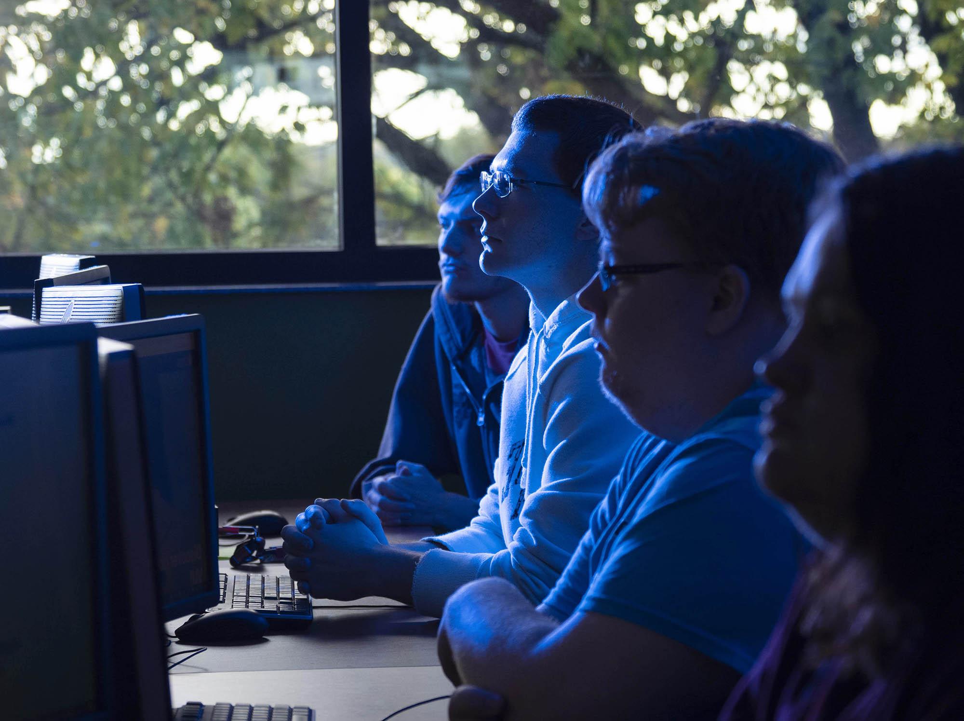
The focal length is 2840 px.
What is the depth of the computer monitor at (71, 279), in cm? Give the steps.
Opposite edges: (32, 308), (109, 268)
Physical size ≈ 10.3 cm
Apparent size = √((109 − 32)² + (308 − 268)²) = 87 px
Depth = focal length × physical size / apparent size = 2840 × 10.3 / 87 = 336.2 cm
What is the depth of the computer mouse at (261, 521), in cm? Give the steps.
Opposite edges: (230, 519), (279, 534)
Physical size ≈ 6.7 cm
Apparent size = √((279 − 230)² + (534 − 519)²) = 51 px
Depth = focal length × physical size / apparent size = 2840 × 6.7 / 51 = 373.1 cm
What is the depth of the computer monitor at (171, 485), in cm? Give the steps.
Opposite edges: (148, 318), (213, 606)
Physical size ≈ 32.7 cm
Apparent size = √((213 − 148)² + (606 − 318)²) = 295 px
Depth = focal length × physical size / apparent size = 2840 × 32.7 / 295 = 314.8 cm
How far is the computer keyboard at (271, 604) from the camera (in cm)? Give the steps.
Opposite edges: (219, 597), (312, 605)
Physical size ≈ 10.8 cm
Apparent size = √((312 − 219)² + (605 − 597)²) = 93 px
Depth = focal length × physical size / apparent size = 2840 × 10.8 / 93 = 329.8 cm
